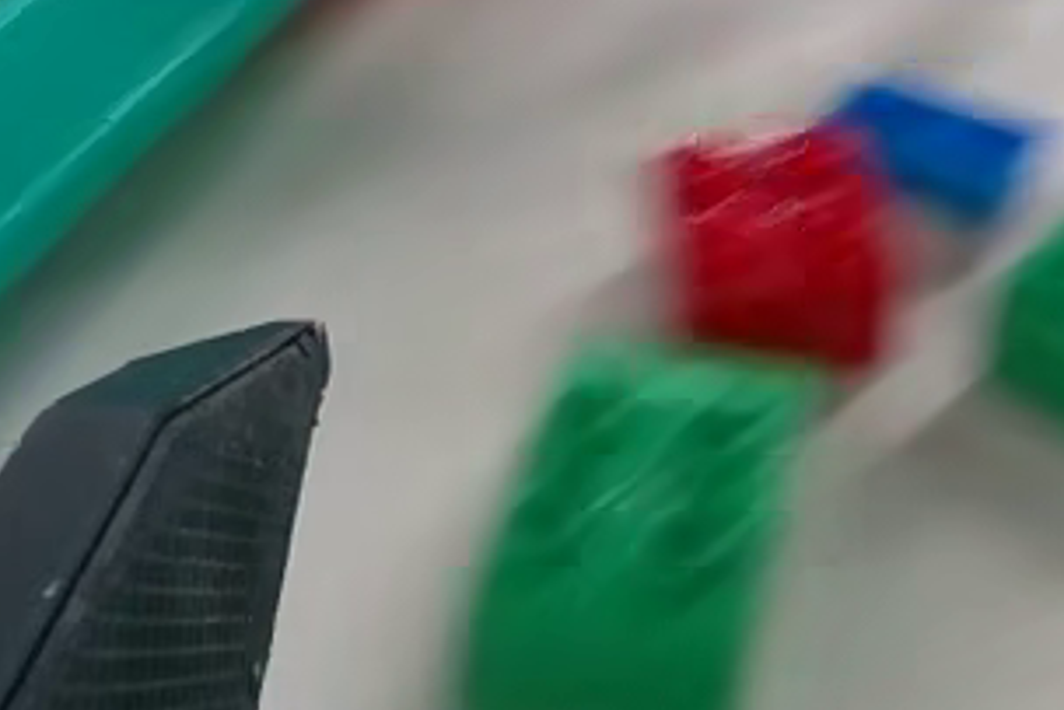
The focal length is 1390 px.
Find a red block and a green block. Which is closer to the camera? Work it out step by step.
Red block: at (782, 271), depth ≈ 19.2 cm
Green block: at (617, 599), depth ≈ 14.6 cm
Comparison: 14.6 < 19.2
Closer: green block
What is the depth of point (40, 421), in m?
0.077
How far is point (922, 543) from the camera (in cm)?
18.0
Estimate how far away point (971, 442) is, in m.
0.192
